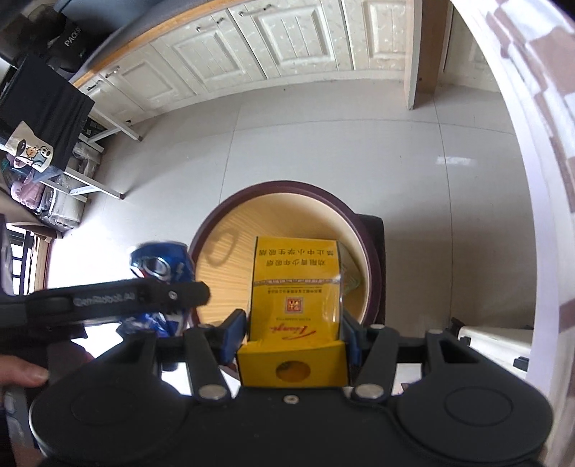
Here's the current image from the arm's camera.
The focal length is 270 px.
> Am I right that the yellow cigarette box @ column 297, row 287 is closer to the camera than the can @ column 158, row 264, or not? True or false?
True
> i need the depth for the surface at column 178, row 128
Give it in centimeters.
I'd say 108.2 centimeters.
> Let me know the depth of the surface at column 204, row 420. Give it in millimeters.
The camera is 46 millimeters from the surface at column 204, row 420.
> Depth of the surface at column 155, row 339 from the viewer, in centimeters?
Looks like 8.0 centimeters.
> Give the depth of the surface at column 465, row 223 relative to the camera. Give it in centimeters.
The surface at column 465, row 223 sits about 68.7 centimeters away.
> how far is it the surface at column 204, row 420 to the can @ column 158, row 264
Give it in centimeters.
Around 17.4 centimeters, point to point.
